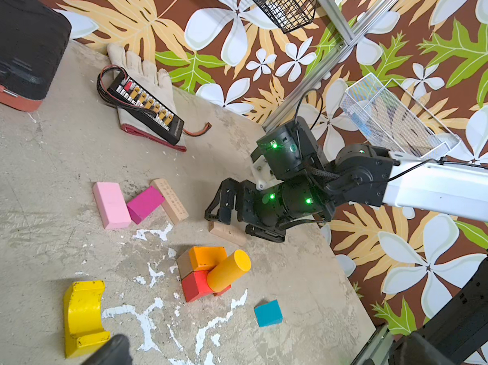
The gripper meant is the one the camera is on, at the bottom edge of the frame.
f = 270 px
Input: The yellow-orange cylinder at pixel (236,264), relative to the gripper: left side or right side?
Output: left
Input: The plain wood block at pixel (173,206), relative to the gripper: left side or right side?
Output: left
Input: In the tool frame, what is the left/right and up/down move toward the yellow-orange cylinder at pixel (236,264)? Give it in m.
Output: 0.034 metres left, 0.136 metres down
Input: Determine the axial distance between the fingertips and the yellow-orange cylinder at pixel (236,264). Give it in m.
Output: 0.207 metres
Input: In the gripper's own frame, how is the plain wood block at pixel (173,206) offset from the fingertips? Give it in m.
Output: 0.142 metres left, 0.119 metres down, 0.320 metres forward
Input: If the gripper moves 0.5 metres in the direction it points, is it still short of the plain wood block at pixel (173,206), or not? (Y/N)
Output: N
